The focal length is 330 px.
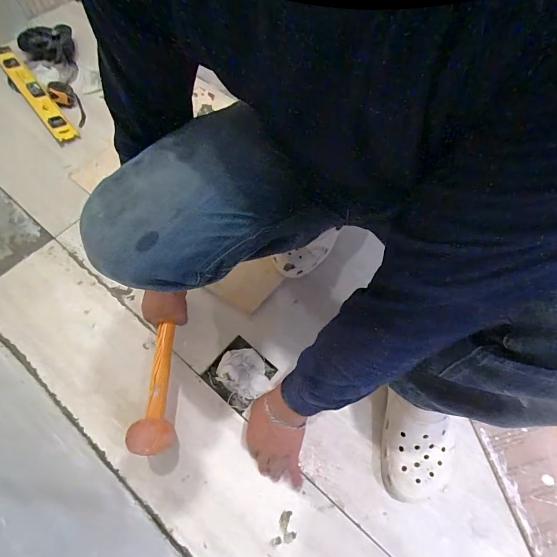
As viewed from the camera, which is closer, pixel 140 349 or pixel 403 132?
pixel 403 132

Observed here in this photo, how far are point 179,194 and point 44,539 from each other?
35.5 centimetres

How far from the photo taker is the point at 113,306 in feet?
2.223

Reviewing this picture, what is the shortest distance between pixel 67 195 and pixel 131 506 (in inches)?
28.50

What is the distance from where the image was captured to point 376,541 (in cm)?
52.0

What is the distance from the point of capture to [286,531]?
51.9 cm

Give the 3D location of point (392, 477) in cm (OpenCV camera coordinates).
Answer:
(17.9, 31.0, 52.2)

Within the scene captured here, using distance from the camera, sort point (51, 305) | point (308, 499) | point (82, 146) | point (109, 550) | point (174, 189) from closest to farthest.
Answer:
1. point (174, 189)
2. point (109, 550)
3. point (308, 499)
4. point (51, 305)
5. point (82, 146)

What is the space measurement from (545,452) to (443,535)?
23.0cm

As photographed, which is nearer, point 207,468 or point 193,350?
point 207,468

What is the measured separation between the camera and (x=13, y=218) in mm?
760

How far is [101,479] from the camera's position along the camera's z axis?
49.0 centimetres

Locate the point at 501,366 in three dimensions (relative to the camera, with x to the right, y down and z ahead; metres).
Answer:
(0.176, 0.070, 0.264)

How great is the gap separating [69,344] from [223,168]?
52.2 cm

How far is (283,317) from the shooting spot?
2.222 ft

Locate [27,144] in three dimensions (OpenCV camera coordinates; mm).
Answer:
(-662, -353, 883)

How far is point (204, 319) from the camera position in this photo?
0.665m

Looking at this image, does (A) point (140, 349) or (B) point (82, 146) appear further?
(B) point (82, 146)

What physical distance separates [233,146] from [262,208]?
0.244 ft

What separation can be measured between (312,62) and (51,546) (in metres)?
0.559

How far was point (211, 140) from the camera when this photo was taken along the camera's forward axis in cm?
36.2

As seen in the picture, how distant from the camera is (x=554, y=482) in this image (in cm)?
55.2

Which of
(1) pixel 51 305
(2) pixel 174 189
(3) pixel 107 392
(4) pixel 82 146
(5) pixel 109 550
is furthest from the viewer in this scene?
(4) pixel 82 146
